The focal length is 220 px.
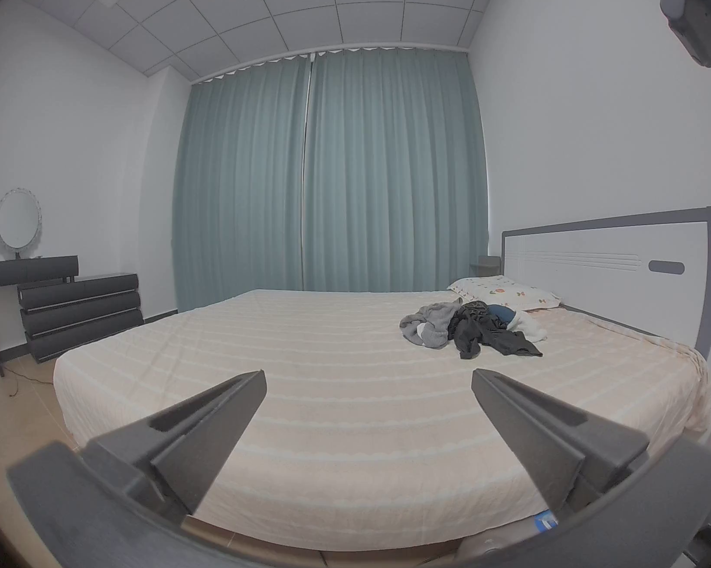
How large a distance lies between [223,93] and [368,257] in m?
2.54

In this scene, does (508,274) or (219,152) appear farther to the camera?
(219,152)

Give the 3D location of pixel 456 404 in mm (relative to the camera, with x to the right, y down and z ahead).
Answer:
(204, 251, 409)

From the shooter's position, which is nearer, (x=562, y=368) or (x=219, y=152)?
(x=562, y=368)

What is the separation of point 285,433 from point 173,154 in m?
3.04

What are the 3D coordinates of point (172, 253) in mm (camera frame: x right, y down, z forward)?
(-2114, -310, 2155)

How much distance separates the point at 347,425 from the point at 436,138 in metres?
2.20

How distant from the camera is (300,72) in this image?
171.1 cm

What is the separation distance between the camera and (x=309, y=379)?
530 mm

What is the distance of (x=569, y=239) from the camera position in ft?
2.73

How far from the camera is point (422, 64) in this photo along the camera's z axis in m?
1.58

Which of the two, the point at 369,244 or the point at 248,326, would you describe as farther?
the point at 369,244

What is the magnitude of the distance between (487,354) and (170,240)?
9.811 feet

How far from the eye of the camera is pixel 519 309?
3.107 feet

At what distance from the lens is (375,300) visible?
1.37 meters

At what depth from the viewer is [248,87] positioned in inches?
70.16

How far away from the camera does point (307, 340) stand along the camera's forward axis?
76.6 centimetres

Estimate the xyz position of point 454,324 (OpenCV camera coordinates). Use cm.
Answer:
(35.1, 15.0, 75.5)

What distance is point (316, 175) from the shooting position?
1.87 meters

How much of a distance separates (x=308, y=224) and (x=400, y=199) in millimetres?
849

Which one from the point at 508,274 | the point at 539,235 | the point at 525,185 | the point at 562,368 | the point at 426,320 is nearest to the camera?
the point at 562,368

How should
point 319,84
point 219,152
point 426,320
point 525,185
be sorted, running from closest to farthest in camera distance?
point 426,320 < point 525,185 < point 319,84 < point 219,152

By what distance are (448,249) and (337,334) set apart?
1469mm
